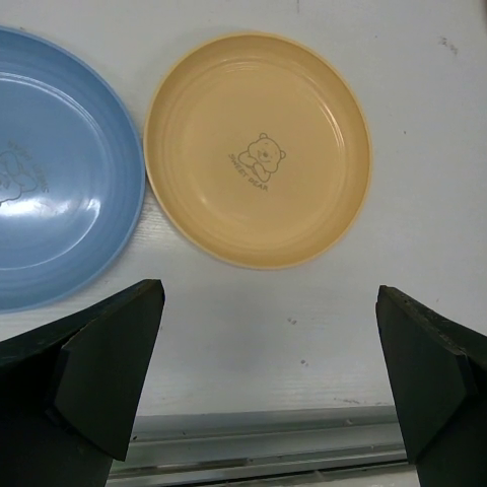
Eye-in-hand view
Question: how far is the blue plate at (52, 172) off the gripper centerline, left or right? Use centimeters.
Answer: left: 17.0 cm

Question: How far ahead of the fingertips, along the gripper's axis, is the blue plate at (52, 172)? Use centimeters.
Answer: 14.9 cm

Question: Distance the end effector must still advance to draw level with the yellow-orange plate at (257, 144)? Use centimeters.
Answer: 21.1 cm

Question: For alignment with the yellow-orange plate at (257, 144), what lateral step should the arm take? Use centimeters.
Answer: left: 1.9 cm

